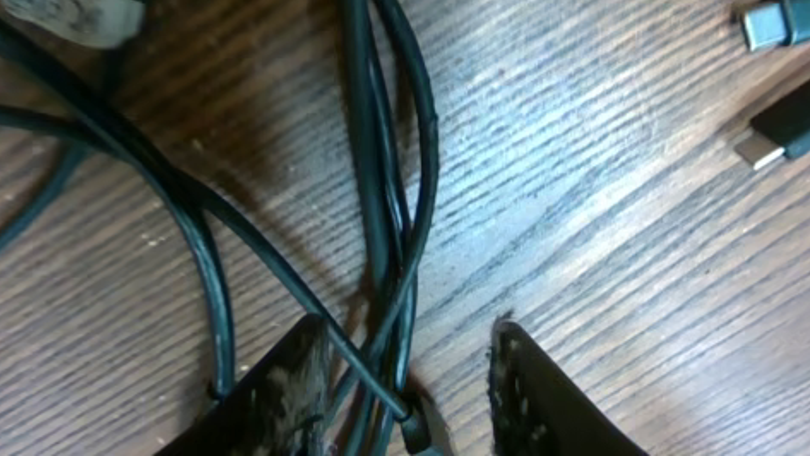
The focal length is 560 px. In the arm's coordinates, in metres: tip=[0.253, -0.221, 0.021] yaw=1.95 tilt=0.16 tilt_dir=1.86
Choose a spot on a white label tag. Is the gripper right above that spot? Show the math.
White label tag: pixel (79, 9)
Spot straight below the gripper: (393, 249)
Gap right in the image ≈ -0.050 m
Gap up in the image ≈ 0.052 m
Image right, in the arm's axes = (cos(yaw), sin(yaw)) = (cos(1.95), sin(1.95)) = (-0.370, 0.929)
Image up, in the arm's axes = (-sin(yaw), cos(yaw)) = (-0.929, -0.370)
Move = gap right × image right + gap up × image up = -0.050 × (-0.370, 0.929) + 0.052 × (-0.929, -0.370) = (-0.030, -0.066) m
New position = tip + move = (0.253, -0.221) + (-0.030, -0.066) = (0.223, -0.287) m
Distance to move = √((-0.030)² + (-0.066)²) = 0.072 m
Lined up (within 0.02 m)? 0.072 ≥ 0.02, so no
